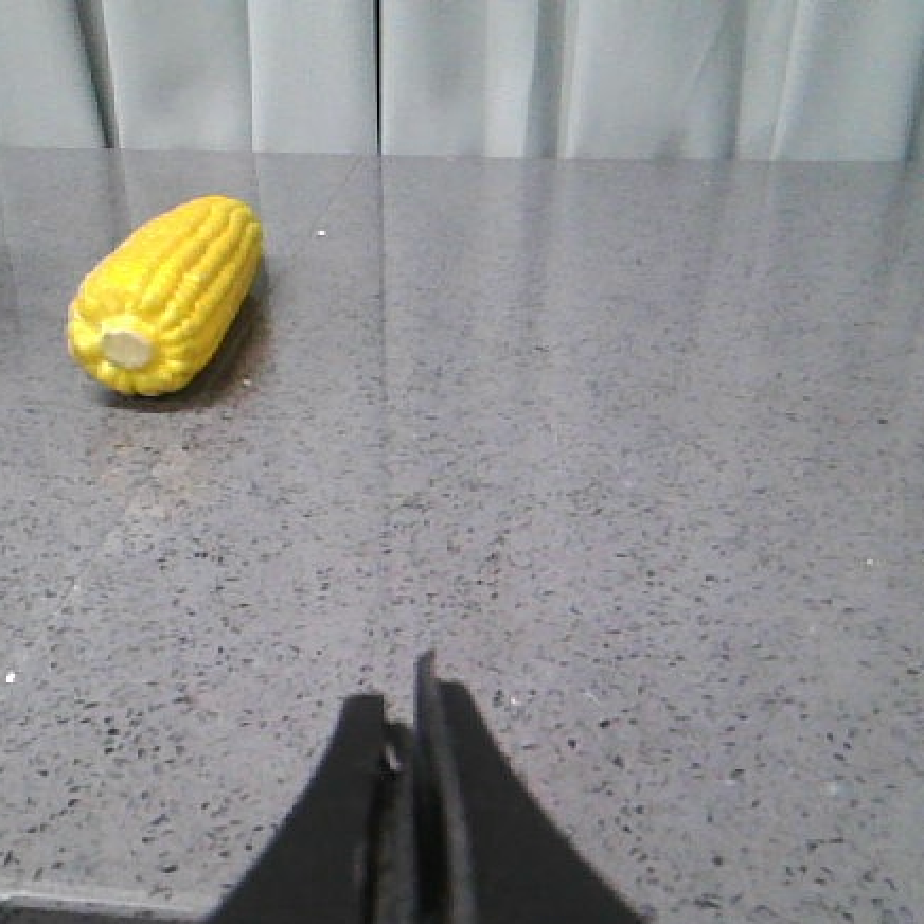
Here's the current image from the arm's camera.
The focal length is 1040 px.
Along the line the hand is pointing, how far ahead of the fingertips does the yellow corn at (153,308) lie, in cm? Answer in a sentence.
Along where the gripper points, the separation between its tips and the yellow corn at (153,308) is 25.0 centimeters.

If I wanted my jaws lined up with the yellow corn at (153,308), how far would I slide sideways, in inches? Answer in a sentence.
For the fingers to line up with the yellow corn at (153,308), the hand should shift 3.3 inches left.

